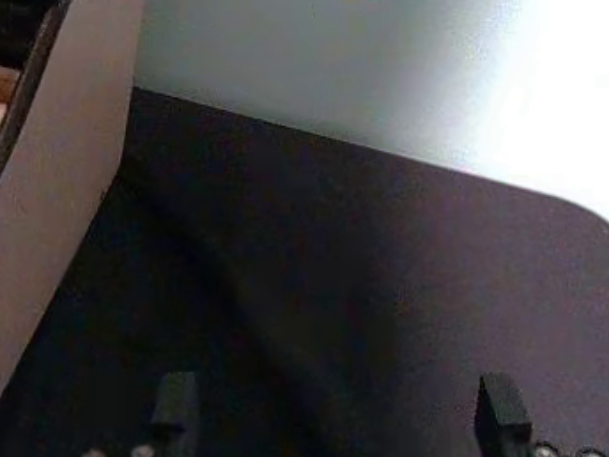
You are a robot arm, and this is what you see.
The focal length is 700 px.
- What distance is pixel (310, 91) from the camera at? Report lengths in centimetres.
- 41.5 centimetres
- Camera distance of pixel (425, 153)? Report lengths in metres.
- 0.443 metres
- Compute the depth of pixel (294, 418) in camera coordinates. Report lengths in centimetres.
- 26.8 centimetres
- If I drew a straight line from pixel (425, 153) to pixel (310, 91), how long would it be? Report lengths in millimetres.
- 86 millimetres
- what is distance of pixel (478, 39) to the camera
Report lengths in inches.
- 15.3 inches
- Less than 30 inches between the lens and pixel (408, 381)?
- Yes
